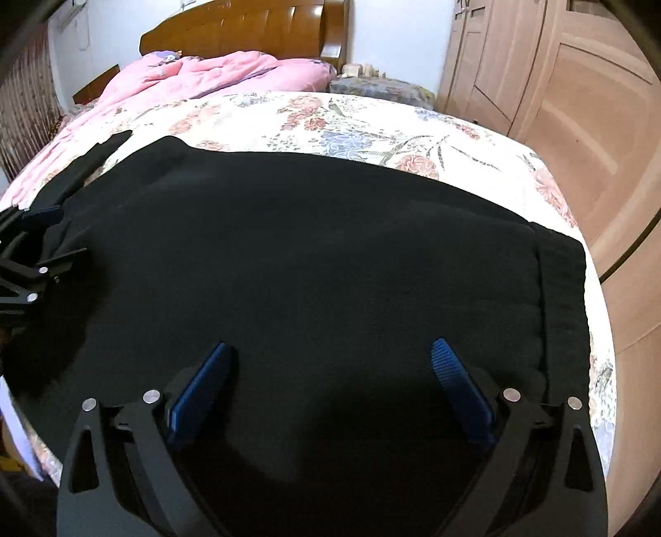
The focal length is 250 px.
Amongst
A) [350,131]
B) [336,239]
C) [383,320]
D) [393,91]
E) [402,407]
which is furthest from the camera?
[393,91]

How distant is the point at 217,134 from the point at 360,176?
218mm

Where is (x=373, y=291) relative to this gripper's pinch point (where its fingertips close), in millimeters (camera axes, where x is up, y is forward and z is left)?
(28, 0, -20)

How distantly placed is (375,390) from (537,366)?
0.315 ft

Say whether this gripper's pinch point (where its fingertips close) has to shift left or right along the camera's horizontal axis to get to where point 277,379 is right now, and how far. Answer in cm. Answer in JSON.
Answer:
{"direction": "left", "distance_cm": 2.5}

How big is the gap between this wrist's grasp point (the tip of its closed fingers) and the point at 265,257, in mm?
62

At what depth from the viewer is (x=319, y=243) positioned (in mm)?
147

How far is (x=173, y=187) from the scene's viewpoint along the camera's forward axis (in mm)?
178

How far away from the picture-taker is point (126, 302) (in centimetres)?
13.0

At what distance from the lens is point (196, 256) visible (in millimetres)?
146

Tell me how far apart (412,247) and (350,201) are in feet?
0.171

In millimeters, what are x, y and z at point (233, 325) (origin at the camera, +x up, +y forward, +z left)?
(-26, 123, 49)

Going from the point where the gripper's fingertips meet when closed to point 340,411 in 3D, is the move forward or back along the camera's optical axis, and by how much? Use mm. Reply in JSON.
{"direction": "back", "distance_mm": 28}

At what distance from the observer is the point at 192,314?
0.126 metres

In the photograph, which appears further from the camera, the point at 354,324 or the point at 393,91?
the point at 393,91

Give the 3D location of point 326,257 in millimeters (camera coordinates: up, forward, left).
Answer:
(9, 140, 3)

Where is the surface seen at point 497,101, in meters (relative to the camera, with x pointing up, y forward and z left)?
(0.442, 0.440, -0.425)

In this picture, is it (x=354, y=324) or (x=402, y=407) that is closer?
(x=402, y=407)

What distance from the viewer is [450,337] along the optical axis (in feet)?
0.380

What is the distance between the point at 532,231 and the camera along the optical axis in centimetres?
15.3

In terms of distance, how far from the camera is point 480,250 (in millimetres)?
141

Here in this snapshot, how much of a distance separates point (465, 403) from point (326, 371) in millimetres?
62

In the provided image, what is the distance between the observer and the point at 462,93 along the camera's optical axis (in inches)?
28.83

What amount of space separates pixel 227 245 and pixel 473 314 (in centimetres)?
14.8

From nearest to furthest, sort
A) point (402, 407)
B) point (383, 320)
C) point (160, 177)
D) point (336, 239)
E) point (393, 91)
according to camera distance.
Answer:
point (402, 407) < point (383, 320) < point (336, 239) < point (160, 177) < point (393, 91)

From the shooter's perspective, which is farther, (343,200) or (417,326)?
(343,200)

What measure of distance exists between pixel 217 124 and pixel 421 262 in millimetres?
328
